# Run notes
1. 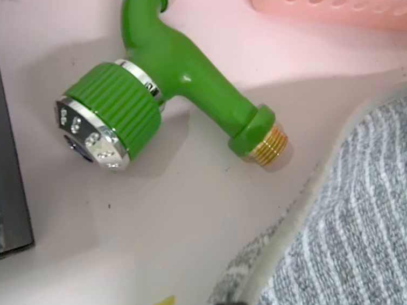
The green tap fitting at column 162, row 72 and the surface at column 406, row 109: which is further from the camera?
the surface at column 406, row 109
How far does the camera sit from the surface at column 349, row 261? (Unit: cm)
18.5 centimetres
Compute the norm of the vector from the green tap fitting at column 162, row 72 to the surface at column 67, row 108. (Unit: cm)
4.2 centimetres
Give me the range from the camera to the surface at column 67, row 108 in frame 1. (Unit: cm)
14.3 centimetres
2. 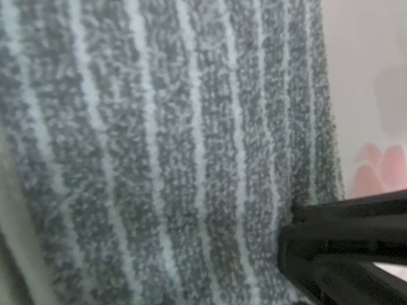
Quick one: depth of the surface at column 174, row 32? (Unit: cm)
9.9 centimetres
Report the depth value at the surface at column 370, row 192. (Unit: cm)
17.9 centimetres
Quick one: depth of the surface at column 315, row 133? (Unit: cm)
14.0 centimetres
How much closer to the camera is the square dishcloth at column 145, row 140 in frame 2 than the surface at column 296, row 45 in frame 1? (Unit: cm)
10.5 centimetres
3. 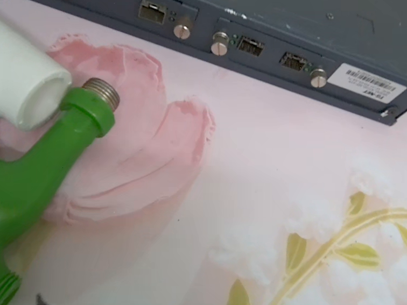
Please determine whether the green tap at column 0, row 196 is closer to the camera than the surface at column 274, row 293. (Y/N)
Y
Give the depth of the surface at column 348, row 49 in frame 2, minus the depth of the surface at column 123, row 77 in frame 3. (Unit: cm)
-5.0 centimetres
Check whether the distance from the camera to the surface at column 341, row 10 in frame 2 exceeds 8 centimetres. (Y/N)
Y
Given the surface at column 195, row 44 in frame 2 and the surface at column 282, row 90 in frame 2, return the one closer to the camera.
the surface at column 195, row 44 in frame 2
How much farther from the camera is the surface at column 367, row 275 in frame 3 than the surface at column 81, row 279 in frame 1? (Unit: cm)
4.3 centimetres
